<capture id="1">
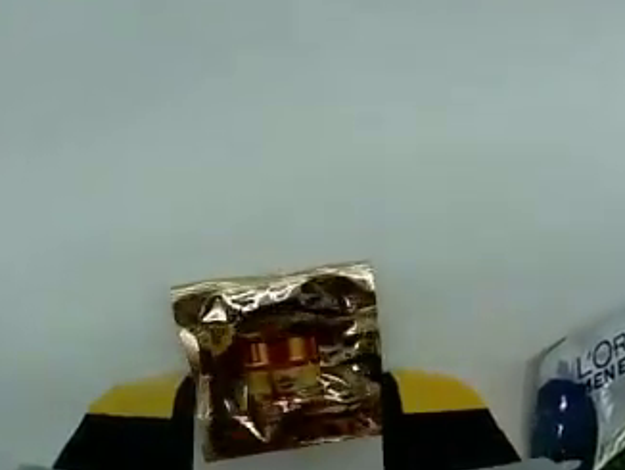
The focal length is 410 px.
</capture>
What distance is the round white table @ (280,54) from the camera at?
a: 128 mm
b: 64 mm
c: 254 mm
a

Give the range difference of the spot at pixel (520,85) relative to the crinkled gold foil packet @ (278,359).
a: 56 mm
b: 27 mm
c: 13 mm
b

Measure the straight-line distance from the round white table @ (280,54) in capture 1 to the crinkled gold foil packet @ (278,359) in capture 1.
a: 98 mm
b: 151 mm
a

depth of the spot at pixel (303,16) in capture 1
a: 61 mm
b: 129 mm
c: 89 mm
b

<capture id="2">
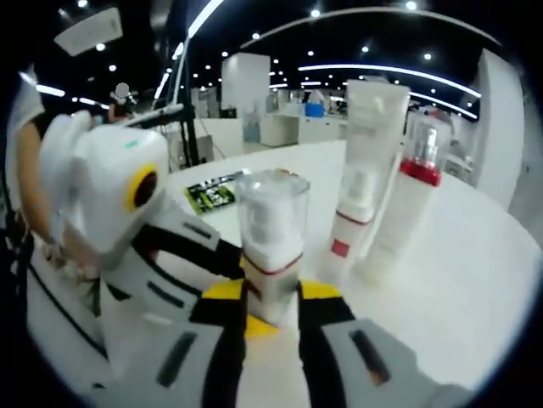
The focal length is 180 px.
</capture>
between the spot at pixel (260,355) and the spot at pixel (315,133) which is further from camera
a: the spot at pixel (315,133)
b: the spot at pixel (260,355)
a

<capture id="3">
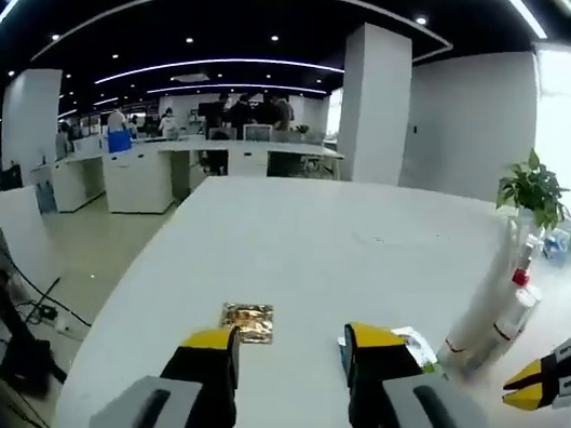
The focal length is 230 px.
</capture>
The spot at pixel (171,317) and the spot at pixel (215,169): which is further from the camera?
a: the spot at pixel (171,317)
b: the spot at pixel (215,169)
b

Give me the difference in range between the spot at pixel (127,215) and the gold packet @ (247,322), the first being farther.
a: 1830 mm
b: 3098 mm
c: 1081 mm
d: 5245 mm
a

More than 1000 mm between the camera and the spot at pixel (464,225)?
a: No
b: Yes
a

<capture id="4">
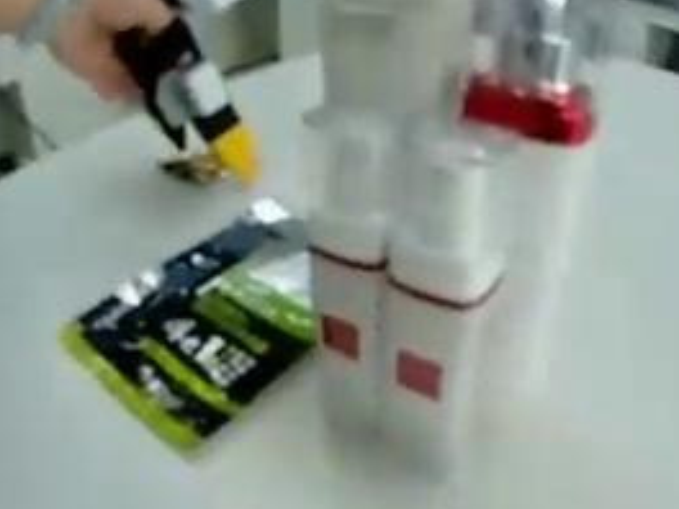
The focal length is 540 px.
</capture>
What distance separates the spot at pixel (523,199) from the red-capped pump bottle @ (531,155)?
13 mm

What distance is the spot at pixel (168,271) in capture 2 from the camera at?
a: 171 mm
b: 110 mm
a

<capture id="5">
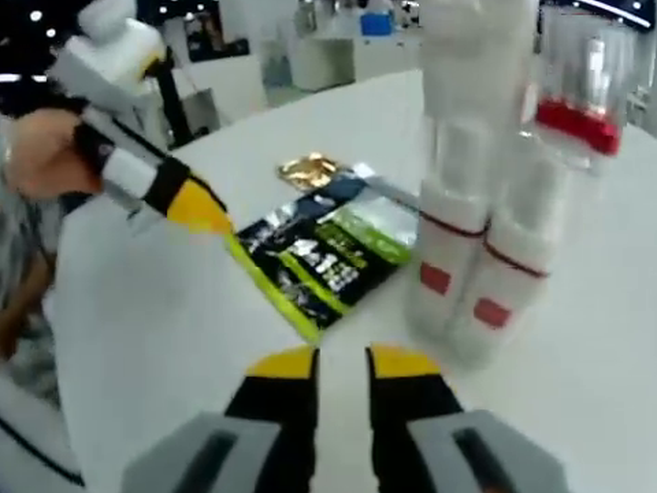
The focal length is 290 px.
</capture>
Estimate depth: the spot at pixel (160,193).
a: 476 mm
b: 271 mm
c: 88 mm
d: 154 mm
d

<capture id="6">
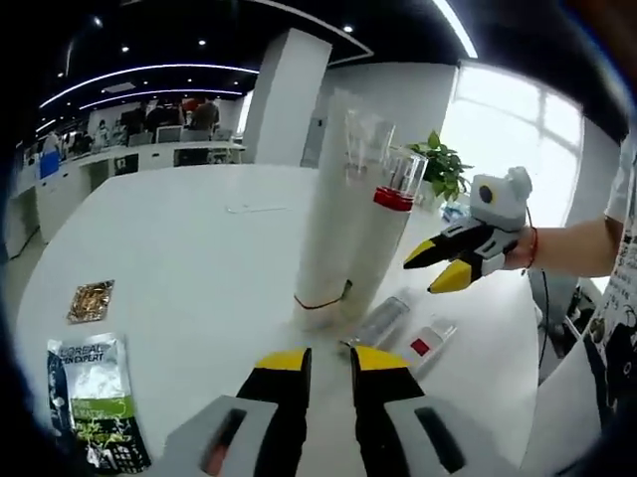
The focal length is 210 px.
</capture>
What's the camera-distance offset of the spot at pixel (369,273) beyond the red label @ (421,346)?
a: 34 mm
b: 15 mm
a

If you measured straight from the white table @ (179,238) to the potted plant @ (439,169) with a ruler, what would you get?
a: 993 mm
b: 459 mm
a

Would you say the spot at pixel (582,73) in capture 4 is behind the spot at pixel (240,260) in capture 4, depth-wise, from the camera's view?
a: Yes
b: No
b

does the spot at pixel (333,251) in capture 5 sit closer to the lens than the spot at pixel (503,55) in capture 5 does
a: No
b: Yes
a

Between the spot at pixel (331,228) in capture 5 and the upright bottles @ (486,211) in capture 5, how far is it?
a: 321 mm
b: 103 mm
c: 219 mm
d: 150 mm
d

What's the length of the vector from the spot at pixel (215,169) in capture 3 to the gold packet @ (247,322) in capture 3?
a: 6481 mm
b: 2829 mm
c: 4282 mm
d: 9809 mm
b

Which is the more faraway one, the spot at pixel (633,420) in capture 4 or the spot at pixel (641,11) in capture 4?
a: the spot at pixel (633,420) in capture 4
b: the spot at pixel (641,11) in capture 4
b

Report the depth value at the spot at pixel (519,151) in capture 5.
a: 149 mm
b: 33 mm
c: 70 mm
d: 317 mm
c

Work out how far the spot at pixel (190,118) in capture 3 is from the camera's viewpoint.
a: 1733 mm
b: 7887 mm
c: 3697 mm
c

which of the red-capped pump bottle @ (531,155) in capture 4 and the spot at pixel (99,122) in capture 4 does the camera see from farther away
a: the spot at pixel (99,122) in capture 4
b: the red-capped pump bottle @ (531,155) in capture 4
a

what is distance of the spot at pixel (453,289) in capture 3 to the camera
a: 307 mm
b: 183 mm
a

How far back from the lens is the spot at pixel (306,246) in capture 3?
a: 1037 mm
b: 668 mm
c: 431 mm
c

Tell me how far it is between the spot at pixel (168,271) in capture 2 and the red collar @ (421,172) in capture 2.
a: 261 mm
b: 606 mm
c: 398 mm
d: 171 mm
a

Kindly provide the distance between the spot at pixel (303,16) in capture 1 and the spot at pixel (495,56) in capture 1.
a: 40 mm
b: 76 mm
b

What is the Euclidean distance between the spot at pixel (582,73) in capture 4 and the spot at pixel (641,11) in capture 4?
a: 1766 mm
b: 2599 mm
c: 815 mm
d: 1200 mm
b

